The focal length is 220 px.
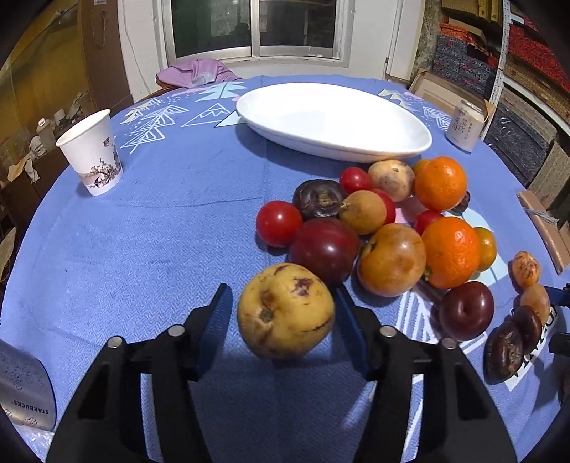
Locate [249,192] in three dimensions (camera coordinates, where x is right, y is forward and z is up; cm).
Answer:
(-2.6, 18.2, 3.6)

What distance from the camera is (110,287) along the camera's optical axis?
12.1 cm

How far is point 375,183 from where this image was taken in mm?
165

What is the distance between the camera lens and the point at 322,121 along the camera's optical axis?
0.265 meters

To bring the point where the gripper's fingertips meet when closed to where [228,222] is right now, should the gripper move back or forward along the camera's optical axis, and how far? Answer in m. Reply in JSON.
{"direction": "forward", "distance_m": 0.031}

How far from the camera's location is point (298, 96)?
31.1cm

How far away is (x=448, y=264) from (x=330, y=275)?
70mm

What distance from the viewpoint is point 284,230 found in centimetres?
12.9

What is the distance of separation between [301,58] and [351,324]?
1493 millimetres

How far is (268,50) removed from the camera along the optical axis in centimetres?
102.6

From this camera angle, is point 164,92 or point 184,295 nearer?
point 184,295

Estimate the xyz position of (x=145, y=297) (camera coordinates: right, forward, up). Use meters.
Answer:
(-0.090, 0.120, -0.042)

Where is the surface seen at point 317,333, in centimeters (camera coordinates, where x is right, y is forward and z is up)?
(1.5, 8.4, -4.1)

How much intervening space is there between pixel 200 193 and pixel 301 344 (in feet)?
0.493

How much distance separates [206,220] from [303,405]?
0.141 m

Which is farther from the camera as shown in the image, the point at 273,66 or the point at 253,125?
the point at 273,66

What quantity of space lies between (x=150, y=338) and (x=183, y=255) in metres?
0.062

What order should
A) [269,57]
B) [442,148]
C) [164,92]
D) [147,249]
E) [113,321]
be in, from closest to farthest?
1. [113,321]
2. [147,249]
3. [442,148]
4. [164,92]
5. [269,57]

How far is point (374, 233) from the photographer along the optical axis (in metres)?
0.123

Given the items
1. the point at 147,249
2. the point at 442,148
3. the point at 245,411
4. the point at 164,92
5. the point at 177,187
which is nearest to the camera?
the point at 245,411

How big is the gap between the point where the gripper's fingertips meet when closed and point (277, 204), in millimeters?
54

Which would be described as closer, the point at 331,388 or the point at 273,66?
the point at 331,388

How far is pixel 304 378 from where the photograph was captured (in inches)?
3.76

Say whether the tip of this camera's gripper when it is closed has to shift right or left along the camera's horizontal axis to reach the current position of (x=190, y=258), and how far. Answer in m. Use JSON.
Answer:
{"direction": "left", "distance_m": 0.062}

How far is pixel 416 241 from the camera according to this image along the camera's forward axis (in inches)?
3.93

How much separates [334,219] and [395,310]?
0.232 feet

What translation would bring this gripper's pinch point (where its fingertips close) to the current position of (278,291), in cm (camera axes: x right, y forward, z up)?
(-0.1, -4.6, 1.2)
